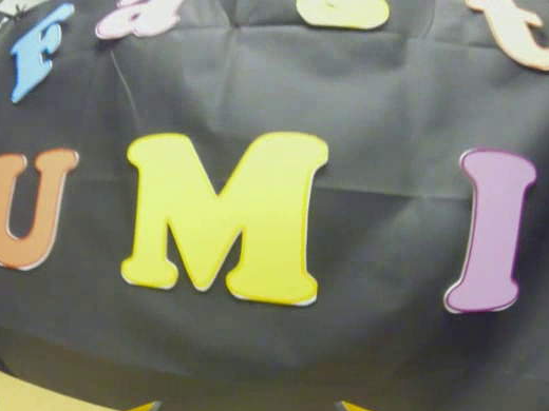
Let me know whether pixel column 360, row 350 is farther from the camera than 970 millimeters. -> No
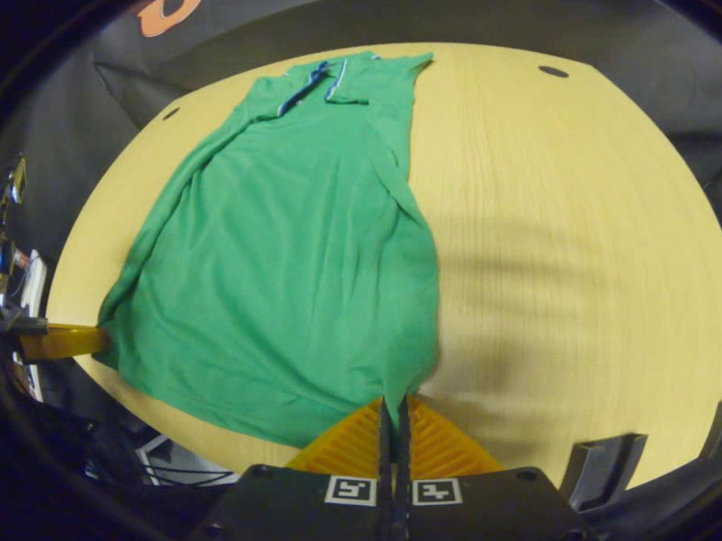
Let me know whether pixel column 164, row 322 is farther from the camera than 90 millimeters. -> Yes
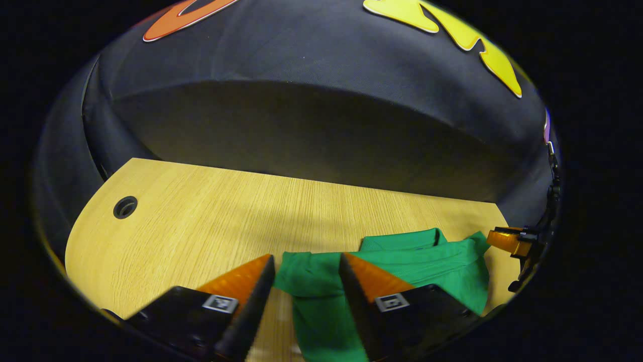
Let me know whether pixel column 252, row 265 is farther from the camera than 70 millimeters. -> Yes
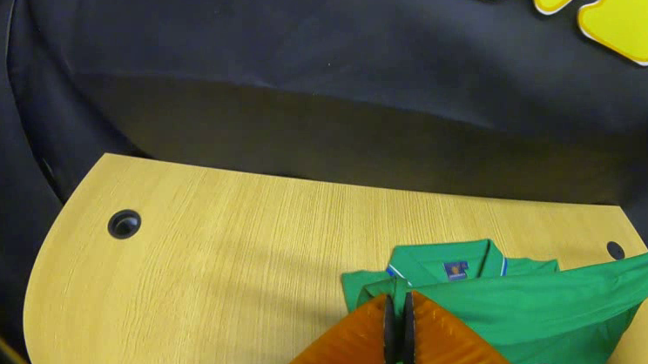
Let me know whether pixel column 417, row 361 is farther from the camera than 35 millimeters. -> Yes
